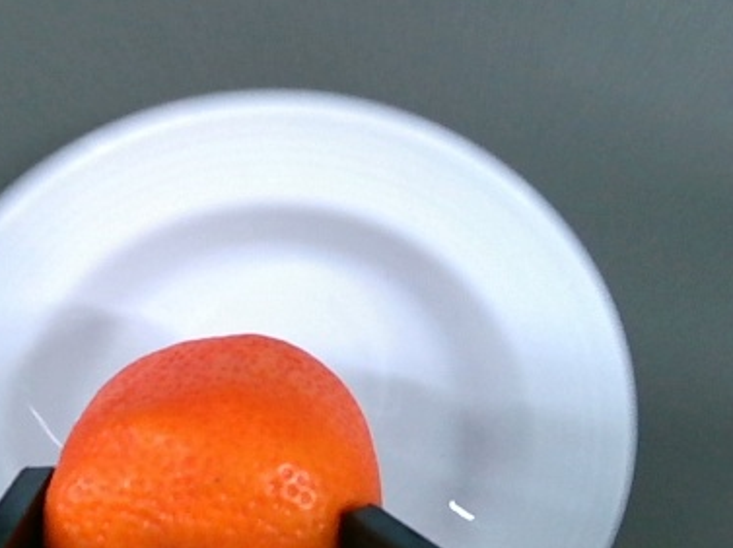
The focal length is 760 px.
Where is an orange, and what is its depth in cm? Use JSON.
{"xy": [210, 467], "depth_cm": 13.0}
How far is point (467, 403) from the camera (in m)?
0.239
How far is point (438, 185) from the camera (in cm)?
22.1
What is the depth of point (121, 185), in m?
0.227
